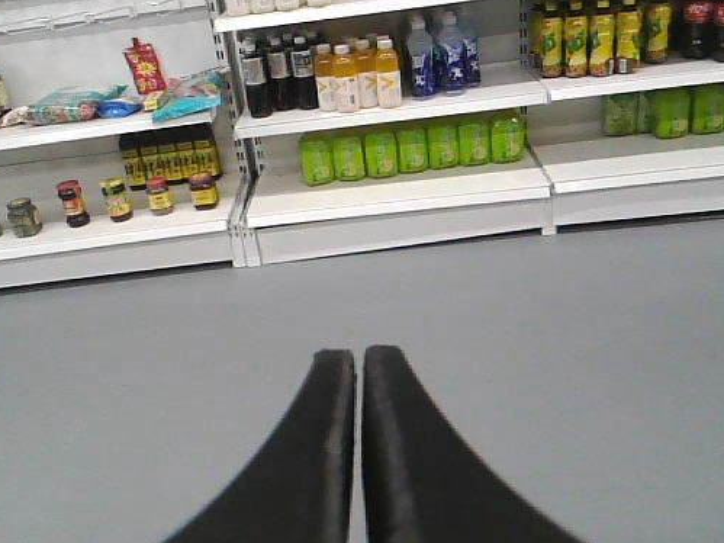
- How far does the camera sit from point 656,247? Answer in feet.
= 6.5
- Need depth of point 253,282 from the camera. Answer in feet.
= 6.9
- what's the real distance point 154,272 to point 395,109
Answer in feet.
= 2.9
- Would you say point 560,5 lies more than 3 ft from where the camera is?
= Yep
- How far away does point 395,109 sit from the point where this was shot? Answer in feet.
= 6.5
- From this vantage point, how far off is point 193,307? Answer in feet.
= 6.6
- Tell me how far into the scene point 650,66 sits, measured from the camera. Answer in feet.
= 6.7
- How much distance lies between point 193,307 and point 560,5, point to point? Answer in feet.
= 4.4
